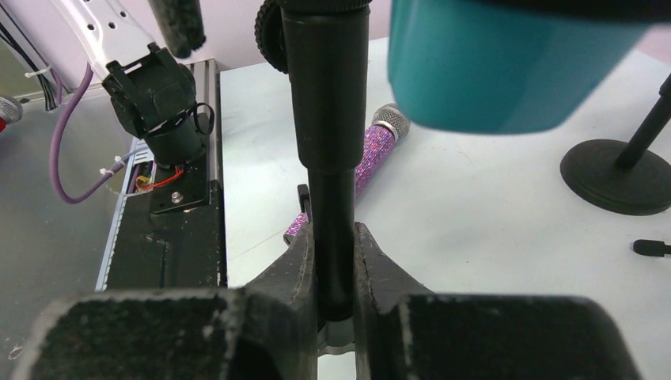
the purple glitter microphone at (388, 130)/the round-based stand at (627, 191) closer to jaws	purple glitter microphone
